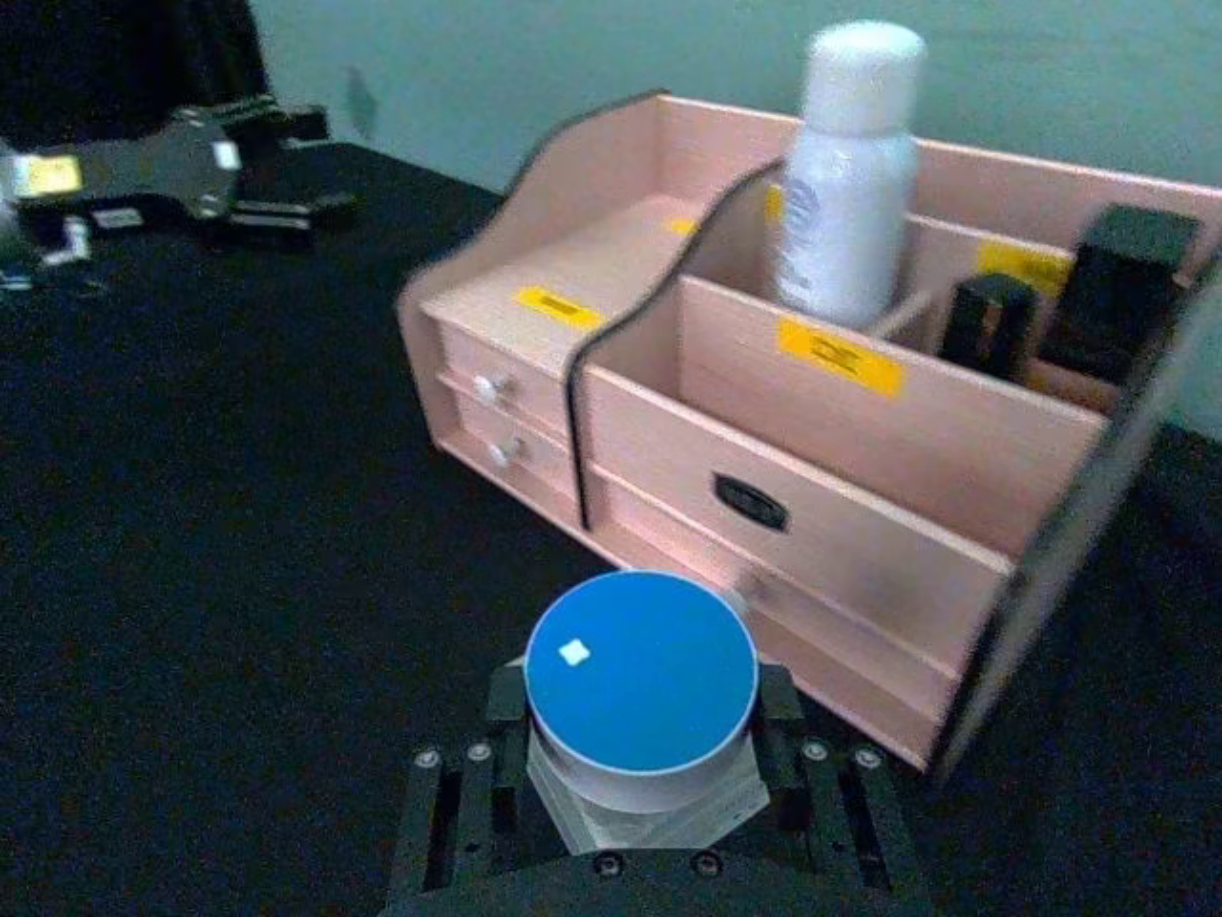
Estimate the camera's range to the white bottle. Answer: about 24.6 cm
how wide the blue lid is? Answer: about 4.1 cm
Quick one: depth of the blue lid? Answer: about 13.3 cm
